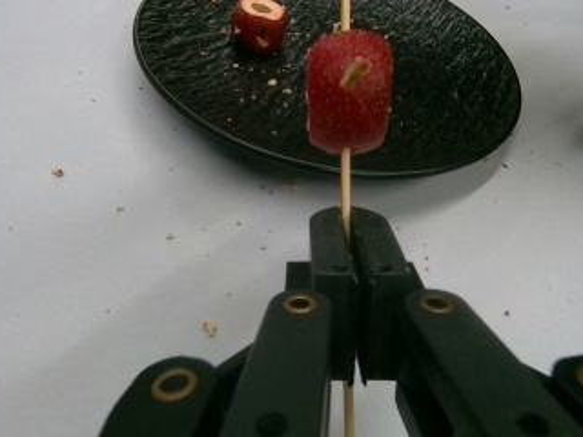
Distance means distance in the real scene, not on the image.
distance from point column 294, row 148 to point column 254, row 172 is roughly 26 mm
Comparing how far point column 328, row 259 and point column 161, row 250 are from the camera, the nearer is point column 328, row 259.
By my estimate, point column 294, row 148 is 163 mm from the camera.
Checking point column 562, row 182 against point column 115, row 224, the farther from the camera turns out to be point column 562, row 182.
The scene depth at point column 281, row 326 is 65 mm.
